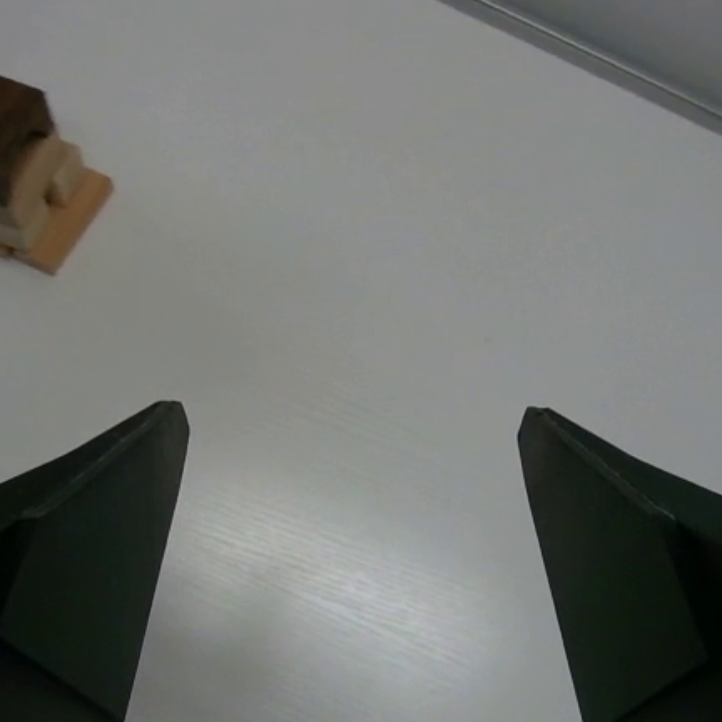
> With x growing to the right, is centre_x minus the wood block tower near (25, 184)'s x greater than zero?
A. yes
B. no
A. yes
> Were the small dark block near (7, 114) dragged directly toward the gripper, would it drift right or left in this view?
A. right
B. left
A. right
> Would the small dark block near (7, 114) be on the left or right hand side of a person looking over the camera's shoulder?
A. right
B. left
B. left
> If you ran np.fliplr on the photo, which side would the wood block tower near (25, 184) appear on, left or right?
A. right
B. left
A. right
